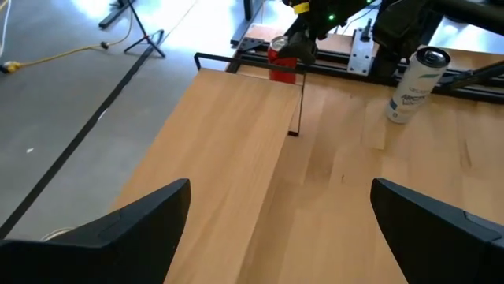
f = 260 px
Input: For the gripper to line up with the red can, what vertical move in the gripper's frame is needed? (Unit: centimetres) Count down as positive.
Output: -6.2
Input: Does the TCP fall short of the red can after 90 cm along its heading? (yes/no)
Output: no
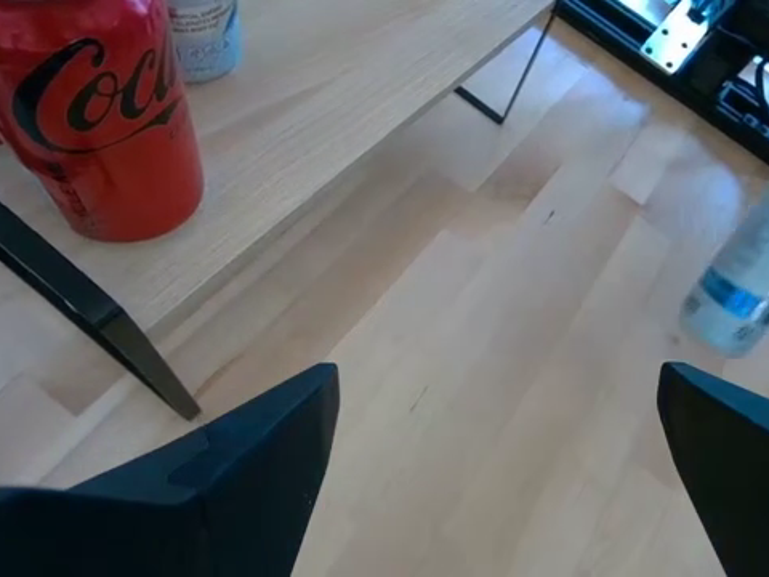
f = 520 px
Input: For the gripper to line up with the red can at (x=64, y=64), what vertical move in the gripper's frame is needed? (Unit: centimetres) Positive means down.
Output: -6.7
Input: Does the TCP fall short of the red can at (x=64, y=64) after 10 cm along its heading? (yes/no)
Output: no
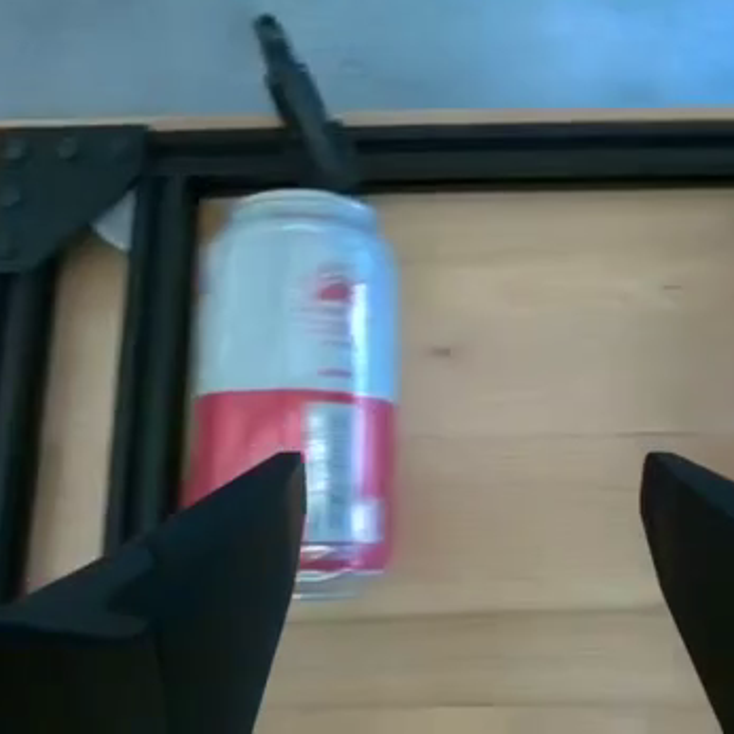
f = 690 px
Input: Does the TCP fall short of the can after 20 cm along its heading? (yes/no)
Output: no
